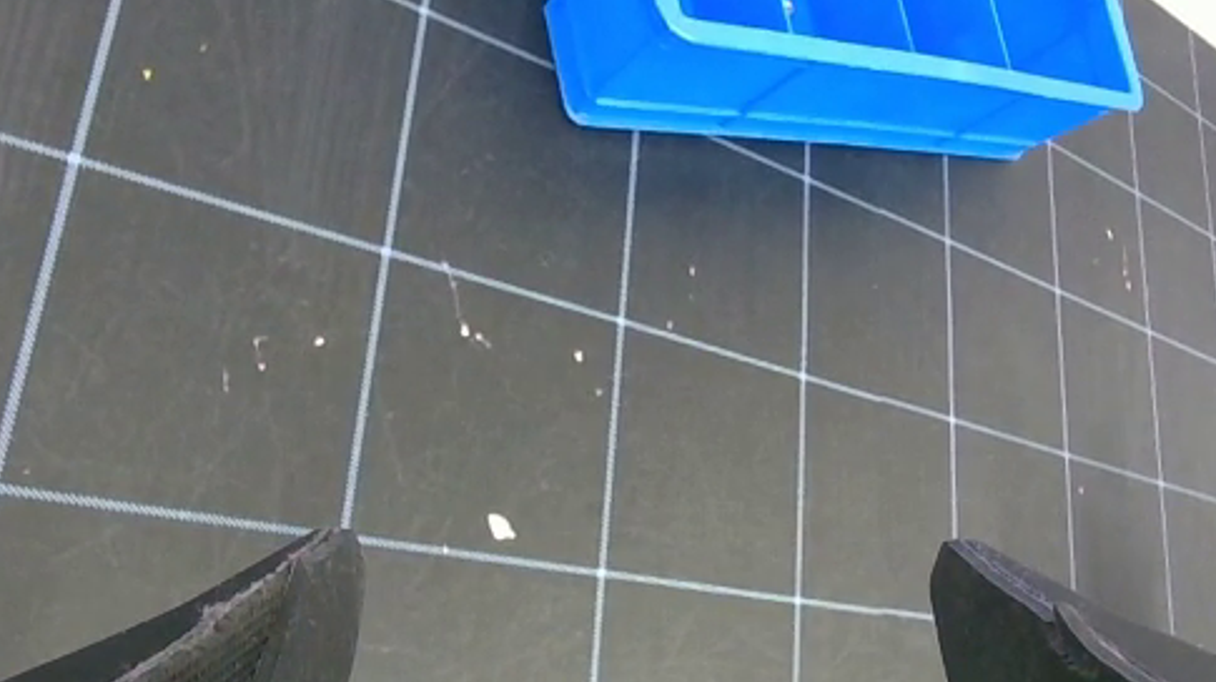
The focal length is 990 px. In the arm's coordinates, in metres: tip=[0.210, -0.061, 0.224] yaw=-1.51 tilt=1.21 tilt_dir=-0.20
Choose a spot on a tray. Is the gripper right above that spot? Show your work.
Tray: pixel (818, 71)
Spot straight below the gripper: (283, 620)
Offset right in the picture ≈ 0.184 m
Offset up in the picture ≈ 0.235 m
Picture right, in the arm's axes = (cos(yaw), sin(yaw)) = (cos(-1.51), sin(-1.51)) = (0.061, -0.998)
Picture up, in the arm's axes = (-sin(yaw), cos(yaw)) = (0.998, 0.061)
Move = offset right × picture right + offset up × picture up = 0.184 × (0.061, -0.998) + 0.235 × (0.998, 0.061) = (0.246, -0.169) m
New position = tip + move = (0.210, -0.061) + (0.246, -0.169) = (0.456, -0.230) m
Distance to move = √(0.246² + (-0.169)²) = 0.298 m
Lined up (within 0.02 m)? 0.298 ≥ 0.02, so no
